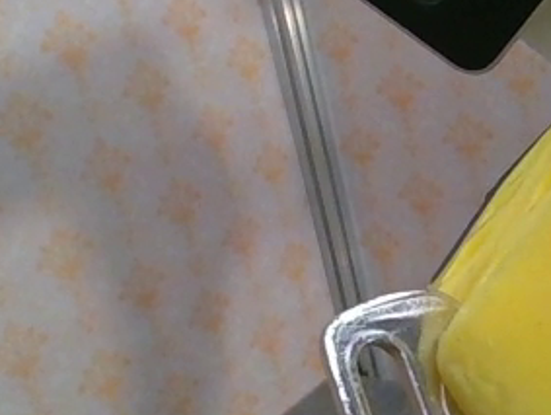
[request] the depth at pixel (232, 147)?
1. 1.570 m
2. 0.476 m
3. 0.865 m
[reply] 3.
[request] Pixel (69, 378) and pixel (250, 150): which is further from the camera?
1. pixel (69, 378)
2. pixel (250, 150)
[reply] 2.
[request] Next: depth of pixel (308, 338) minus depth of pixel (16, 73).
1. 0.436 m
2. 0.165 m
3. 0.708 m
4. 0.268 m
[reply] 4.
[request] How far away does pixel (234, 343) sit from the point where this was shot?
1. 0.475 m
2. 0.262 m
3. 0.144 m
4. 0.864 m
[reply] 4.
[request] What distance separates pixel (69, 378) from pixel (16, 73)?
1. 0.585 m
2. 0.280 m
3. 0.134 m
[reply] 2.
